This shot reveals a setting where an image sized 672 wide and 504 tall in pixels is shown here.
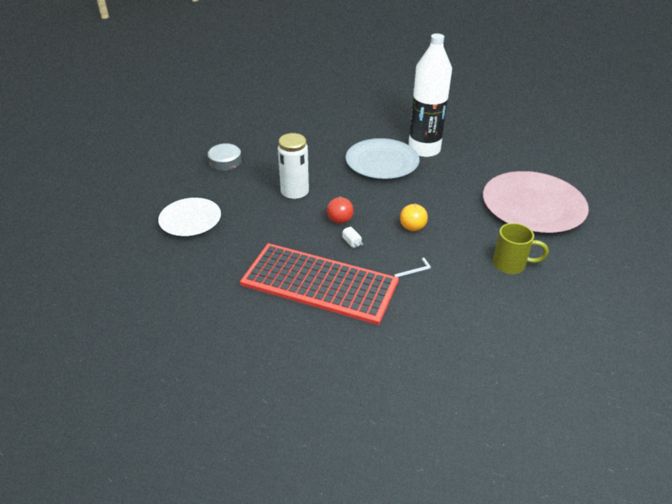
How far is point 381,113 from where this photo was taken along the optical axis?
5.884ft

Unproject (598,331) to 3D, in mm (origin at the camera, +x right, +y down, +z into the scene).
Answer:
(506, 153, 1149)

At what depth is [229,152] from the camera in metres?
1.559

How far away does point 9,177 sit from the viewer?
5.017 ft

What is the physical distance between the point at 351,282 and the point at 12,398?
64.8 cm

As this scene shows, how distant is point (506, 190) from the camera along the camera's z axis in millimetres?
1487

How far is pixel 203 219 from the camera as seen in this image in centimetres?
139.7

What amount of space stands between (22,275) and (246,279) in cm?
47.7

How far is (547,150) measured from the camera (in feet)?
5.375

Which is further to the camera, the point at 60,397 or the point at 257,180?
the point at 257,180

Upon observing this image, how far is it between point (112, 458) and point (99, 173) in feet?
2.766

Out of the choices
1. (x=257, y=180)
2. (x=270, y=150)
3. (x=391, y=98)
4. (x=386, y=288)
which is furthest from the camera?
(x=391, y=98)

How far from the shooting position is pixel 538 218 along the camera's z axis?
55.40 inches

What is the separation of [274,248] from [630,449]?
0.767m

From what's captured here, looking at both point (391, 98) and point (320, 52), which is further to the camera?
point (320, 52)

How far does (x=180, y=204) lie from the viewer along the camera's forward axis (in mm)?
1424

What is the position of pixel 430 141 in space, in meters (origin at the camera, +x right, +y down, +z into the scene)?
(0.250, -0.294, 1.583)

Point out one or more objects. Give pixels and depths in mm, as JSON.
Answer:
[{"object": "mug", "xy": [516, 253], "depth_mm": 1230}]
